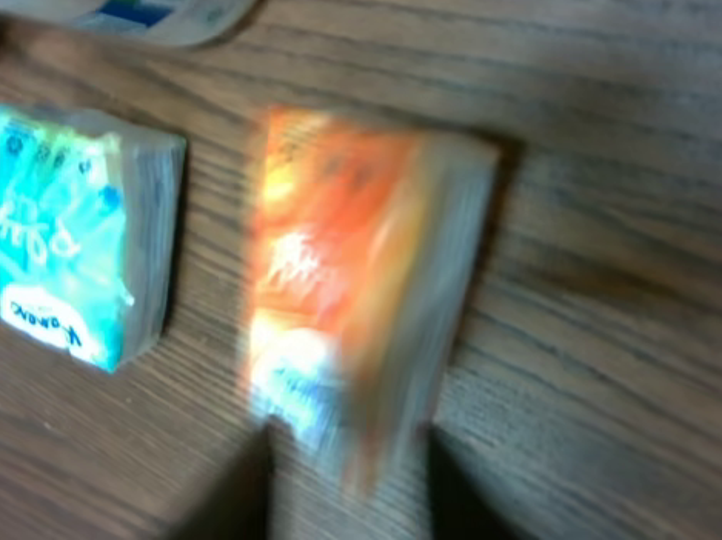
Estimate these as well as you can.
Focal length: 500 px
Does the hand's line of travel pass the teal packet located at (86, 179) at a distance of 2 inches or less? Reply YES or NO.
NO

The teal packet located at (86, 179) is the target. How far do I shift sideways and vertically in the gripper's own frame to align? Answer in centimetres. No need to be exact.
left 7 centimetres / up 4 centimetres

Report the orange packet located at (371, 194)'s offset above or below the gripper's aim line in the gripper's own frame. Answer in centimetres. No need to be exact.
up 4 centimetres

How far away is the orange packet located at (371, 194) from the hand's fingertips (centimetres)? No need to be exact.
about 5 centimetres

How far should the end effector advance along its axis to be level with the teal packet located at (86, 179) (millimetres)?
about 58 millimetres

